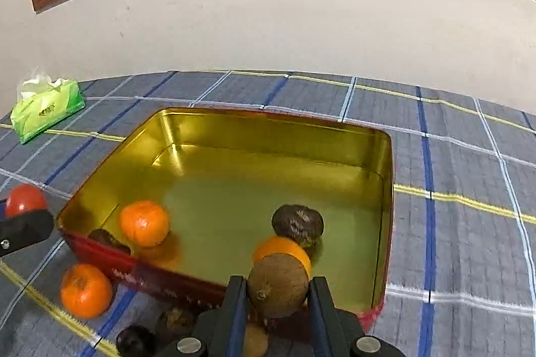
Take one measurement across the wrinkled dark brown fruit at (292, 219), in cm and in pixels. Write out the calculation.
True size ≈ 3.8 cm
Endpoints: (276, 209), (321, 238)
Size in pixels = √((321 - 276)² + (238 - 209)²) = 54 px
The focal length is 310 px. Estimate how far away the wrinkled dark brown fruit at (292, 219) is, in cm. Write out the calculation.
Distance = focal length × true size / size in pixels = 310 × 3.8 / 54 = 21.8 cm
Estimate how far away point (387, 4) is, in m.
0.46
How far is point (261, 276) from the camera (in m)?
0.11
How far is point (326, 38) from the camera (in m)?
0.54
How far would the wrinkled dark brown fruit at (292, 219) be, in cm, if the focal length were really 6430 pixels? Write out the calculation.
Distance = focal length × true size / size in pixels = 6430 × 3.8 / 54 = 452.5 cm
